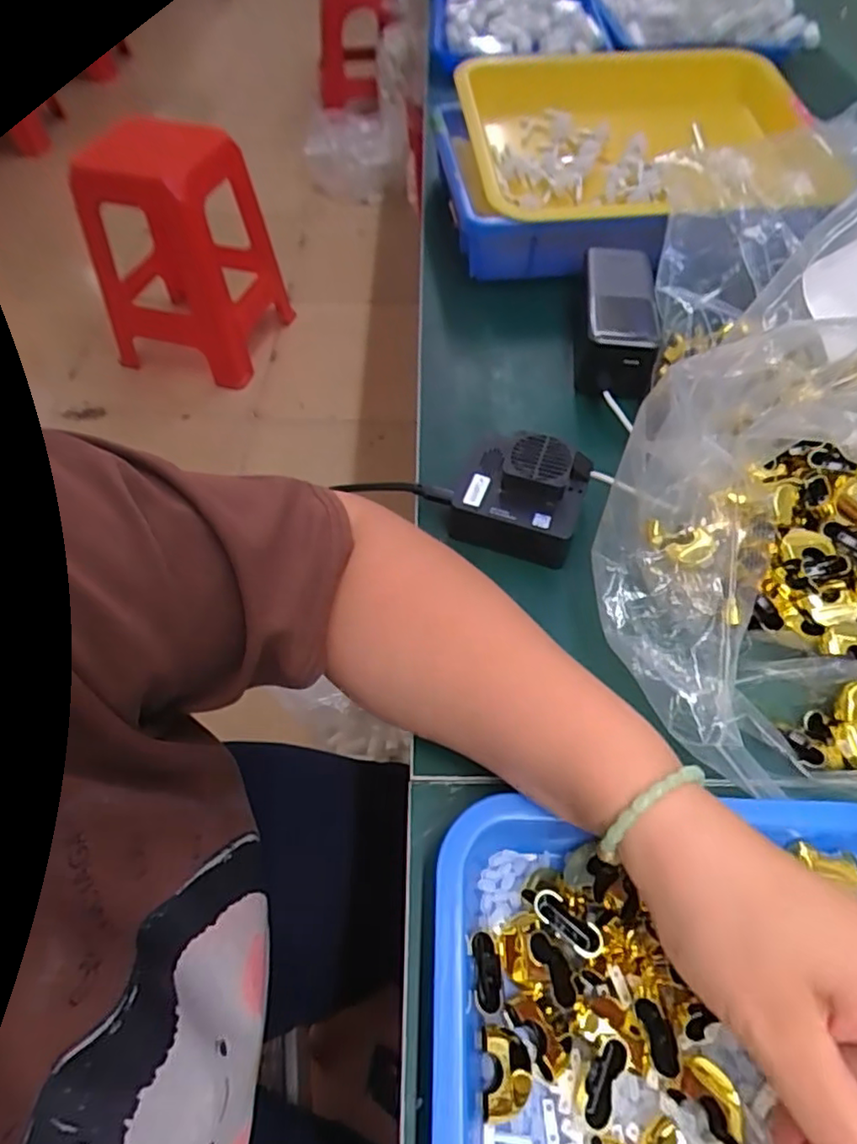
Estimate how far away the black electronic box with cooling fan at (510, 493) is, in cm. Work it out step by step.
Edges: (452, 494), (575, 530)
True size ≈ 8.3 cm
Size in pixels = √((575 − 452)² + (530 − 494)²) = 128 px
Focal length ≈ 620 px
Distance = focal length × true size / size in pixels = 620 × 8.3 / 128 = 40.2 cm
